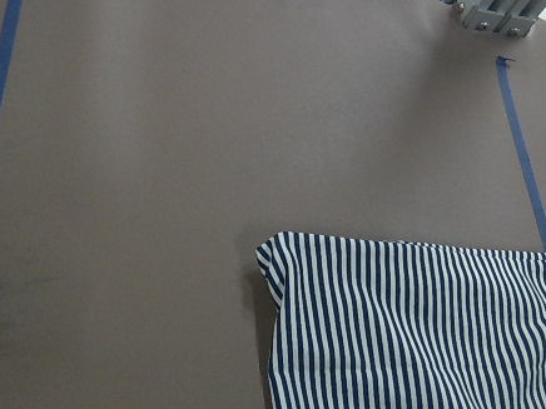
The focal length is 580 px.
Q: How far does the camera sit from pixel column 243, row 353?
A. 34.7 cm
B. 68.4 cm
A: A
Q: In this picture, how far from the camera is pixel column 234, row 154?
A. 41.1 cm
B. 25.1 cm
C. 67.3 cm
D. 110.1 cm
A: A
Q: What distance separates pixel column 367, row 374 from the camera?
A. 18.6 cm
B. 35.4 cm
C. 5.2 cm
D. 9.8 cm
A: B
Q: Which object has the greater depth, pixel column 278, row 24 or pixel column 479, row 362?
A. pixel column 278, row 24
B. pixel column 479, row 362
A: A
